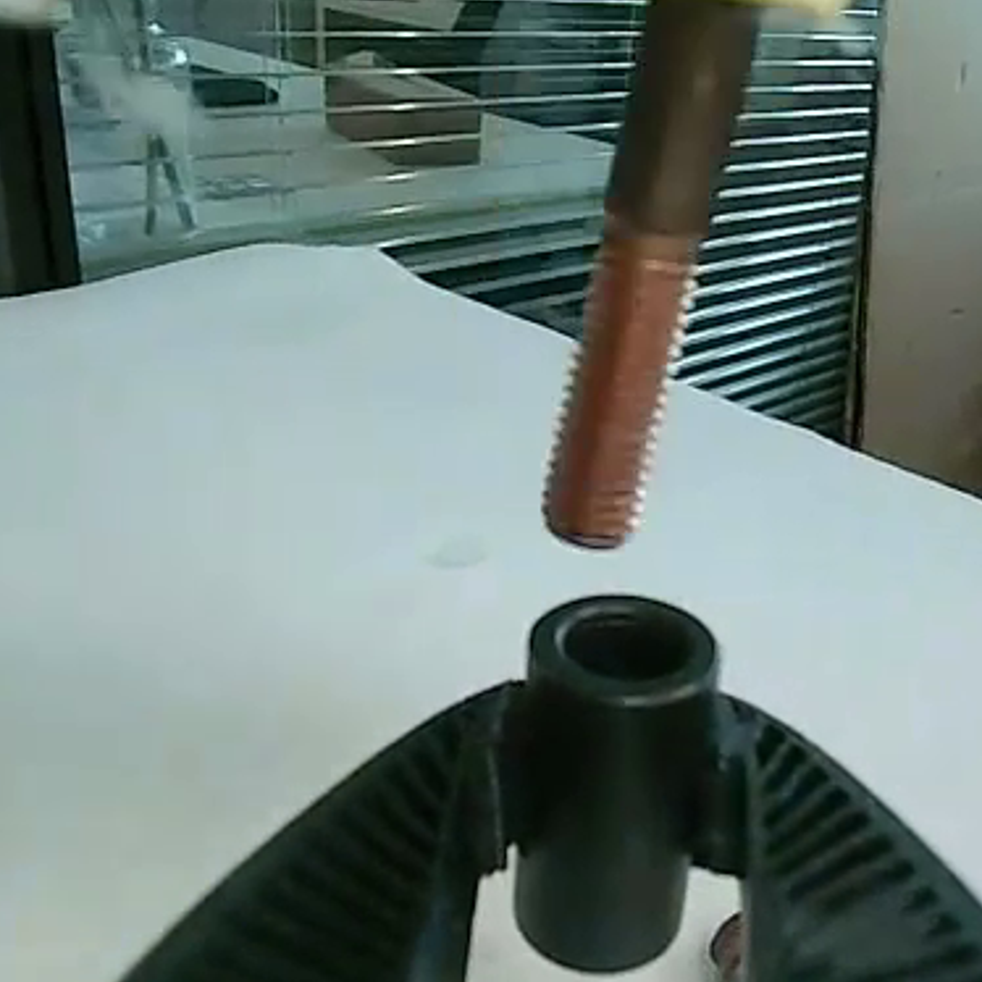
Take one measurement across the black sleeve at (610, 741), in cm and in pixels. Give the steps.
Real span ≈ 4.1 cm
Endpoints: (602, 973), (615, 598)
Span in pixels = √((615 - 602)² + (973 - 598)²) = 375 px
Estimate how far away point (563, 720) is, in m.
0.117
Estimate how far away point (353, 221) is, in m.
0.955
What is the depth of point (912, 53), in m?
1.313
